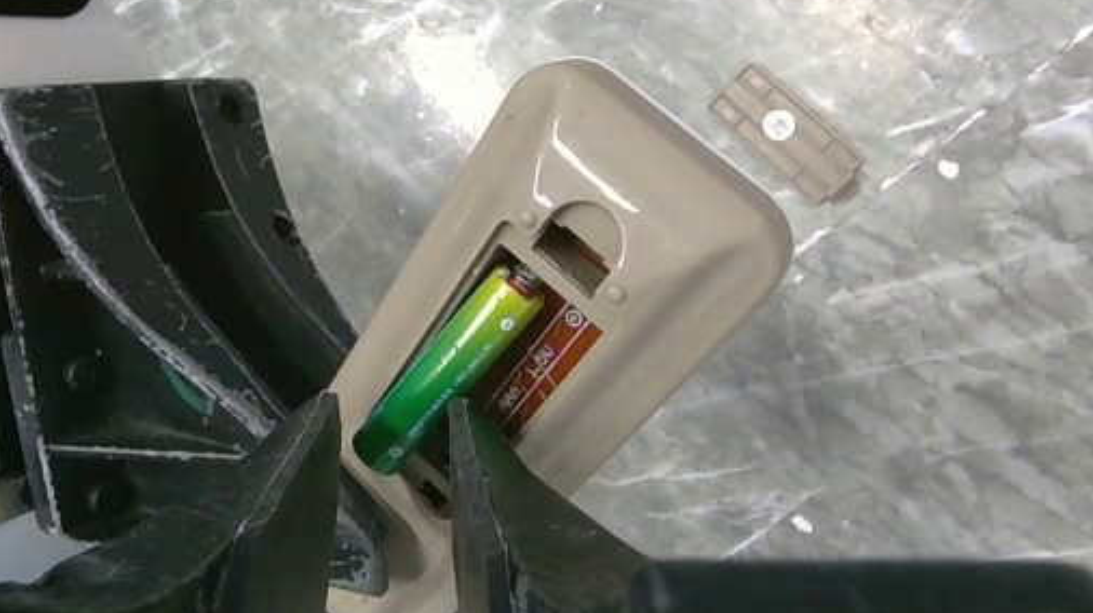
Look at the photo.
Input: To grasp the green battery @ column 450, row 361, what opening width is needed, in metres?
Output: 0.010
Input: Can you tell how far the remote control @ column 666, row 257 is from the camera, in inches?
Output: 4.7
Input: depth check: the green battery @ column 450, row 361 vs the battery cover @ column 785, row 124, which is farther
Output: battery cover
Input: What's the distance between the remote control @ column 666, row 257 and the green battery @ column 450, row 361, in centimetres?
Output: 4.1
